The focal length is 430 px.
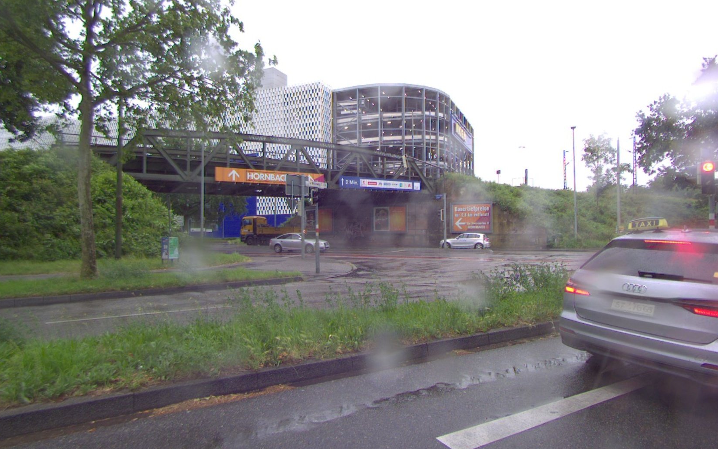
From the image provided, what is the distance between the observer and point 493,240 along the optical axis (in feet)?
131

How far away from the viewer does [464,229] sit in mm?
41129

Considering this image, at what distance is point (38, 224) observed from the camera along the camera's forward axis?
2068 centimetres

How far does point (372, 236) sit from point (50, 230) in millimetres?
29415

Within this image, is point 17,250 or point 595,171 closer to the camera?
point 17,250

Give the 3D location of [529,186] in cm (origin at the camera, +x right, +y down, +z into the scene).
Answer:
(1921, -408, 4845)

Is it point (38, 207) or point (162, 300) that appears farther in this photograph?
point (38, 207)

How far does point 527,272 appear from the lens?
28.1 feet

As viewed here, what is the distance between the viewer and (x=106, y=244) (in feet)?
68.2

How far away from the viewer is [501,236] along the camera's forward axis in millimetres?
39690

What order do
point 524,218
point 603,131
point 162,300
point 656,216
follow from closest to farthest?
point 162,300 → point 524,218 → point 603,131 → point 656,216

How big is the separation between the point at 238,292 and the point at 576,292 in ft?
33.5

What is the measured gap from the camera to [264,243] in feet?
108

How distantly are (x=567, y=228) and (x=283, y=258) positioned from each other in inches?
1137

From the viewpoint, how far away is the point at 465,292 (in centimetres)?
639

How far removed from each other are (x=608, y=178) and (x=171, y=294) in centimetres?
4981

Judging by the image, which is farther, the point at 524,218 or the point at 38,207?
the point at 524,218

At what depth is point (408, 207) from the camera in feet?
142

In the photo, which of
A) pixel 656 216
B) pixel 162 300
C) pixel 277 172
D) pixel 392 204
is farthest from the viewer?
pixel 656 216

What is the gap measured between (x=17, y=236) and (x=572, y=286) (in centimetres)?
2359

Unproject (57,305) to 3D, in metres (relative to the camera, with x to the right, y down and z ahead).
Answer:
(-6.86, 1.78, 9.62)

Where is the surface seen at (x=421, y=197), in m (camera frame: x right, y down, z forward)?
(6.50, -2.68, 44.31)

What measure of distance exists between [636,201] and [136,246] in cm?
5710
